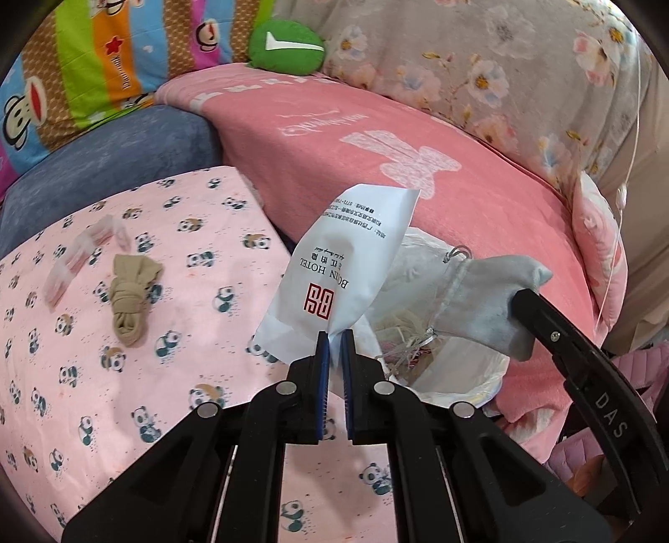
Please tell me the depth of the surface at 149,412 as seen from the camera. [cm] Looks like 16.4 centimetres.
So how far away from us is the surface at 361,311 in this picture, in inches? Close to 4.6 inches.
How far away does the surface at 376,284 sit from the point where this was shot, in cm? Roughly 11.6 centimetres.
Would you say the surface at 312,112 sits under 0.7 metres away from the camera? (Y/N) Y
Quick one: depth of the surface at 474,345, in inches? I'd estimate 13.4 inches.
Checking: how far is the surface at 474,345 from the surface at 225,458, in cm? Straight line: 37.8 centimetres.
